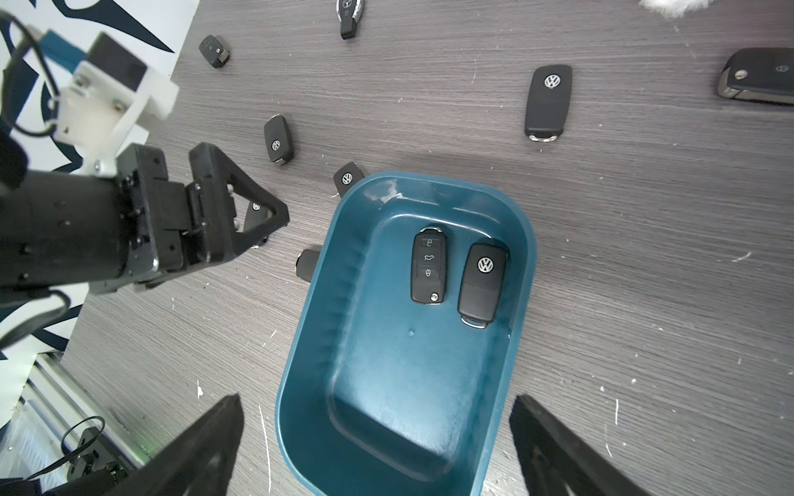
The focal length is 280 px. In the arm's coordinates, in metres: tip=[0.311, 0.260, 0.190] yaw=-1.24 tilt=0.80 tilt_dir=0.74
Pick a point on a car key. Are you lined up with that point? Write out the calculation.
Car key: pixel (484, 271)
Going straight down, the gripper lands at: (459, 358)
Offset right in the picture ≈ 0.027 m
Offset up in the picture ≈ 0.069 m
Picture right, in the arm's axes = (cos(yaw), sin(yaw)) = (cos(-1.24), sin(-1.24)) = (0.325, -0.946)
Picture up, in the arm's axes = (-sin(yaw), cos(yaw)) = (0.946, 0.325)
Move = offset right * picture right + offset up * picture up = 0.027 * (0.325, -0.946) + 0.069 * (0.946, 0.325) = (0.074, -0.003) m
Goal = tip + move = (0.311, 0.260) + (0.074, -0.003) = (0.385, 0.257) m
Length of the move = sqrt(0.074^2 + (-0.003)^2) = 0.074 m
Lined up (within 0.02 m)? 0.074 >= 0.02, so no
